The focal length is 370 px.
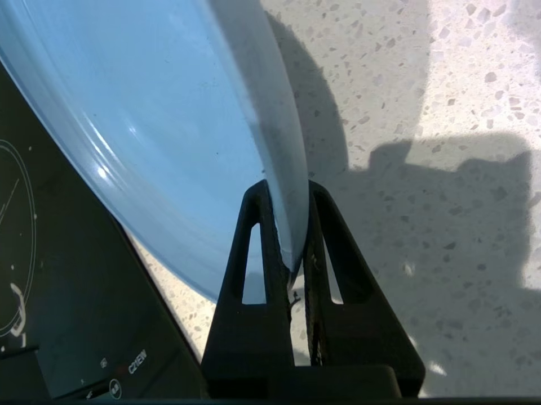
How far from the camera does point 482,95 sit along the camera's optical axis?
13.1 cm

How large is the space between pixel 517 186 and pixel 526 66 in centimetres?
4.0

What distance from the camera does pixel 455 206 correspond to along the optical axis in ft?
0.436

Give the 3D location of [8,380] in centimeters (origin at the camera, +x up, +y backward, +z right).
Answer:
(-15.5, -30.3, -22.7)

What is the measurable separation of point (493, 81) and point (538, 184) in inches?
1.50

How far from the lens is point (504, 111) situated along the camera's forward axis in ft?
0.416

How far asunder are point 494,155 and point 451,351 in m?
0.070

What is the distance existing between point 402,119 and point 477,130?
26mm

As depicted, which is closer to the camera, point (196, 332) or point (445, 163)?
point (445, 163)

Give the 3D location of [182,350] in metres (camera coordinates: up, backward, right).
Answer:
(-0.080, -0.194, -0.048)

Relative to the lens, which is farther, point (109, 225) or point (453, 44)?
point (109, 225)

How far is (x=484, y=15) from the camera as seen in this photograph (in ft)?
0.432

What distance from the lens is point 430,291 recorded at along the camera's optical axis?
135 millimetres

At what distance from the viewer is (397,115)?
0.146 meters

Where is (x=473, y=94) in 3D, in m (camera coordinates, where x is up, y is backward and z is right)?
(0.038, -0.132, 0.071)

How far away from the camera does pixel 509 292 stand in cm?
12.3

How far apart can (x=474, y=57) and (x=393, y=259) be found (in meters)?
0.078

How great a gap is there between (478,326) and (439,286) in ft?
0.056

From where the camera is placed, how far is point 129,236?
229 millimetres

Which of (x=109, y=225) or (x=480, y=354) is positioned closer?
(x=480, y=354)

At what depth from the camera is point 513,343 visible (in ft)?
0.398
